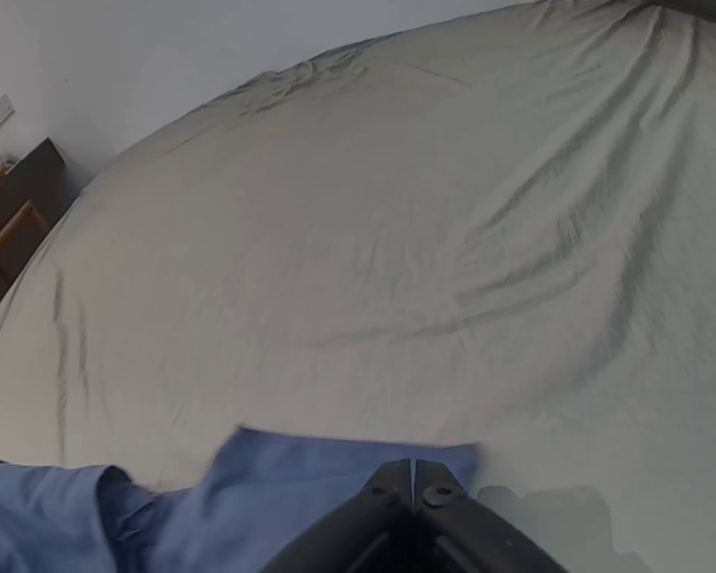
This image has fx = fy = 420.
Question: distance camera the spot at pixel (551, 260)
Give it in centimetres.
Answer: 32.1 cm

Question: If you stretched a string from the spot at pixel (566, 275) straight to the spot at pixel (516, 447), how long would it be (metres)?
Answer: 0.148 m

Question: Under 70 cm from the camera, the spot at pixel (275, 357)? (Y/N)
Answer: Y

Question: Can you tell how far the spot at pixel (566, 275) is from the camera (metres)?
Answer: 0.304 m

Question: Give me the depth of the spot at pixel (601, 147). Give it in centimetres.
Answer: 39.8 cm

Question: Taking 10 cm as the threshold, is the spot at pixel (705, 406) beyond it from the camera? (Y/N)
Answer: Y

